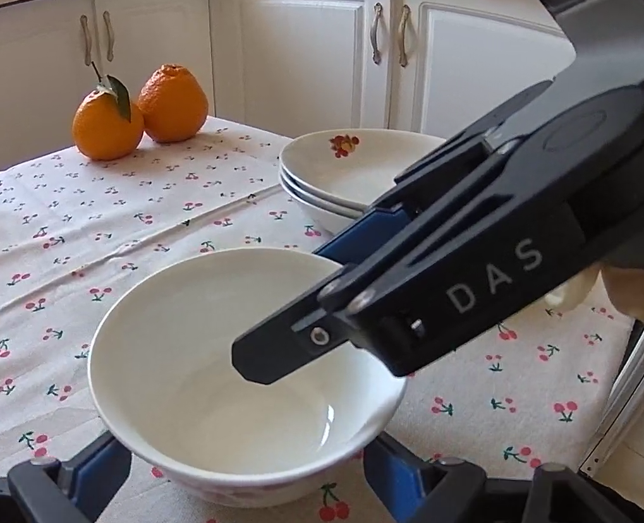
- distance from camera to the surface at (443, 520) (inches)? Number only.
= 2.9
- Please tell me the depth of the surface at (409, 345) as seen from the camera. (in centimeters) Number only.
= 9.3
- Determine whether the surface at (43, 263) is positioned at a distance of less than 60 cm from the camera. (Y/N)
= Y.
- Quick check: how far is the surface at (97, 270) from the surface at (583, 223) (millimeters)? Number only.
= 285
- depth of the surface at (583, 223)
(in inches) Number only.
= 3.1
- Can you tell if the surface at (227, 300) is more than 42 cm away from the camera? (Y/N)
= N.
